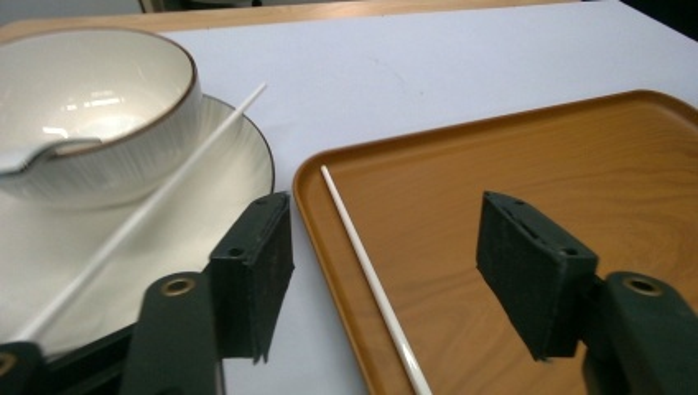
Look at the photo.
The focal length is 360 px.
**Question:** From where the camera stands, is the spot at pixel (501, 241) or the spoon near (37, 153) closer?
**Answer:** spot at pixel (501, 241)

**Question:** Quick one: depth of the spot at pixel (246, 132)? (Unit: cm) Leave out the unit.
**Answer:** 23.1

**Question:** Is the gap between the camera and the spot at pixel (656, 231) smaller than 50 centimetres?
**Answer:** yes

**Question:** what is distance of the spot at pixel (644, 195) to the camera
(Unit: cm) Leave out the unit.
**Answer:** 26.0

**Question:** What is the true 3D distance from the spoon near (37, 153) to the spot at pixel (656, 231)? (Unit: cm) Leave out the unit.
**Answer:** 33.7

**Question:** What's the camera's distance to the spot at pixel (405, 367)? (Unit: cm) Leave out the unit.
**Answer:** 16.6

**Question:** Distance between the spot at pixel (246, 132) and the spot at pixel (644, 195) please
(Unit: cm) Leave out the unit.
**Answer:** 28.8

